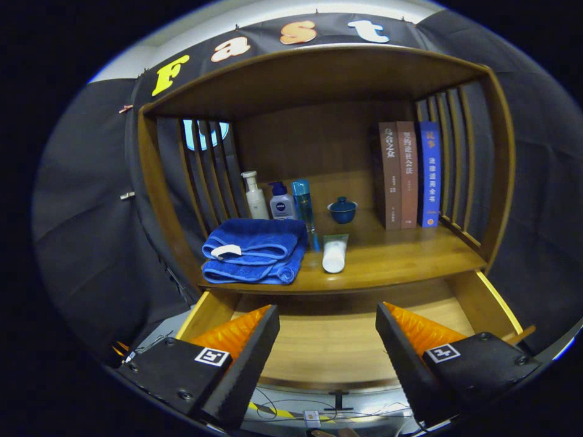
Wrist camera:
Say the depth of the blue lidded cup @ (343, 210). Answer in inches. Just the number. 18.2
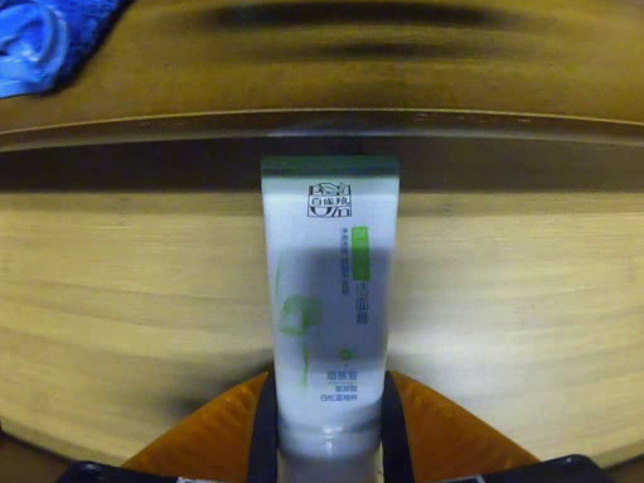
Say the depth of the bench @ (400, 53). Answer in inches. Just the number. 3.5
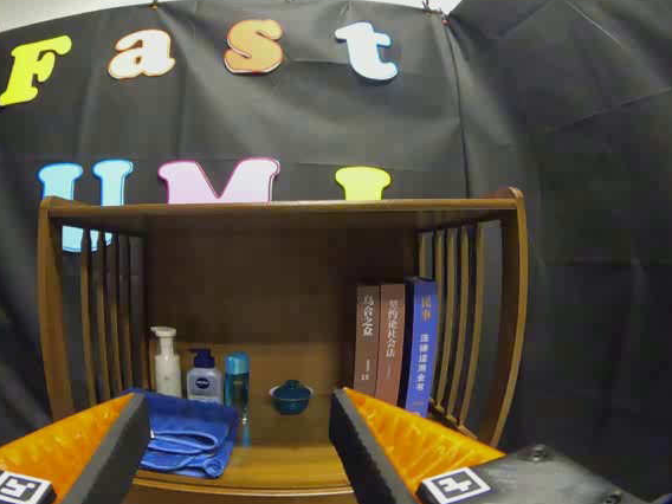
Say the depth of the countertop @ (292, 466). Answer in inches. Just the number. 17.2
